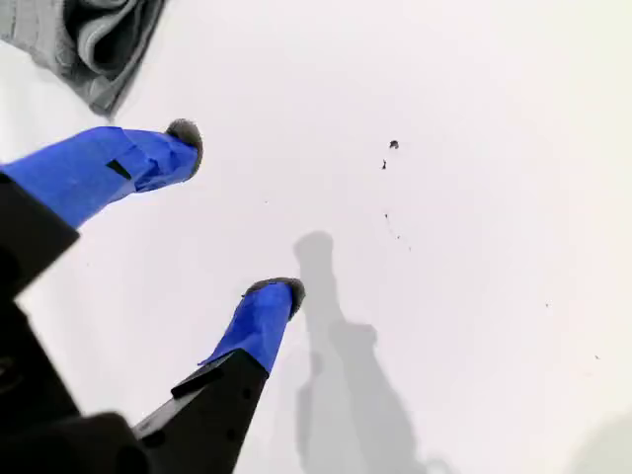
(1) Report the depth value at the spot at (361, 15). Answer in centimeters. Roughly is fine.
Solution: It's roughly 19 centimeters from the lens.
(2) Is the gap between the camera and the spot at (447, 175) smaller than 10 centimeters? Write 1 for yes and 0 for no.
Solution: 0
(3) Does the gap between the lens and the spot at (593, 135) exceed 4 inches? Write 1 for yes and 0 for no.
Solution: 1
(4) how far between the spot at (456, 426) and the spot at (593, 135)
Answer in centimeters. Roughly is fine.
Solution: Around 10 centimeters, point to point.
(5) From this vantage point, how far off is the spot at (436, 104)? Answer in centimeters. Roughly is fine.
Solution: I'd say 17 centimeters.
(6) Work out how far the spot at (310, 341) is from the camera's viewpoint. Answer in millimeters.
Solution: I'd estimate 193 millimeters.
